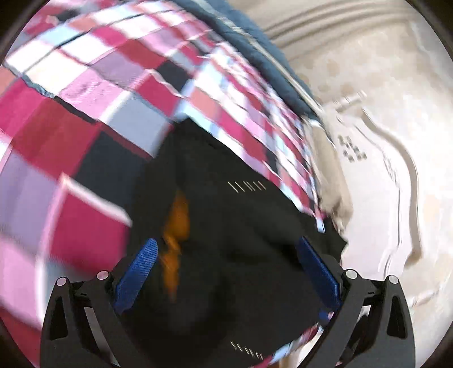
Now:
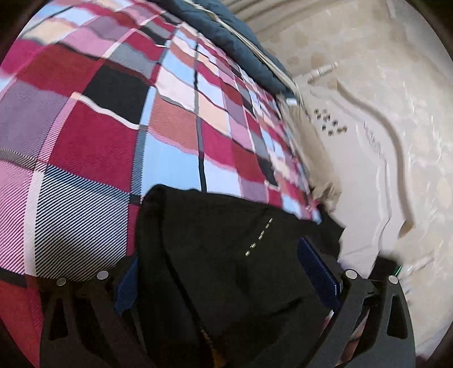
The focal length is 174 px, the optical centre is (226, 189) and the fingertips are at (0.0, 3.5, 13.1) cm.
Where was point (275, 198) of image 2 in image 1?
[275, 180]
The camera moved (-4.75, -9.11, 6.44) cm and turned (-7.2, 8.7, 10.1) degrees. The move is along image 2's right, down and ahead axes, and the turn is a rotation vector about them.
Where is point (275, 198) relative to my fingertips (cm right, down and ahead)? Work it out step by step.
Same point in image 1: (275, 180)
Lens distortion: small
Without the rotation = (275, 180) rotated by (7.2, -8.7, -10.1) degrees = (244, 152)
Parallax in y = 152 − 198 = -46 px
Pixels from centre = 152 − 189 = -37 px
Depth = (focal length × move down − pixels from centre × move ahead) ÷ parallax = (174 × (-9.11) − (-37) × 6.44) ÷ (-46) = (-1585.14 − (-238.28)) ÷ (-46) = -1346.86 ÷ (-46) = 29.3 cm
Right of the camera ≈ 8.5 cm
Down from the camera ≈ 1.5 cm
From the fingertips = (right, down, depth) − fingertips = (8.5, 1.5, 29.3) − (0.0, 3.5, 13.1) = (8.5, -2.0, 16.2) cm
Between the fingers? no
